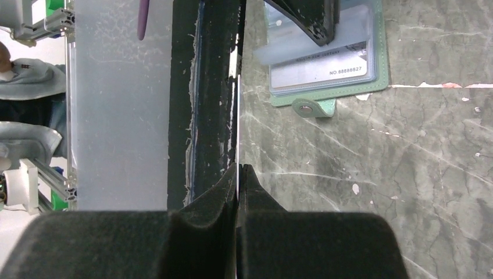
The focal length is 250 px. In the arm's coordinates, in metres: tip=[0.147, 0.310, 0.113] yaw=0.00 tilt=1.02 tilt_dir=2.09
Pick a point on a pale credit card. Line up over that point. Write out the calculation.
Pale credit card: pixel (341, 63)
Where the gripper would land: (315, 155)
Offset right in the image ≈ 0.025 m
Offset up in the image ≈ 0.077 m
Image right, in the arm's axes = (cos(yaw), sin(yaw)) = (cos(0.00), sin(0.00)) = (1.000, 0.000)
Image up, in the arm's axes = (-sin(yaw), cos(yaw)) = (0.000, 1.000)
Move = offset right × image right + offset up × image up = 0.025 × (1.000, 0.000) + 0.077 × (0.000, 1.000) = (0.025, 0.077) m
New position = tip + move = (0.147, 0.310) + (0.025, 0.077) = (0.172, 0.387) m
Length of the move = √(0.025² + 0.077²) = 0.081 m
Already lined up (within 0.02 m)? 0.081 ≥ 0.02, so no
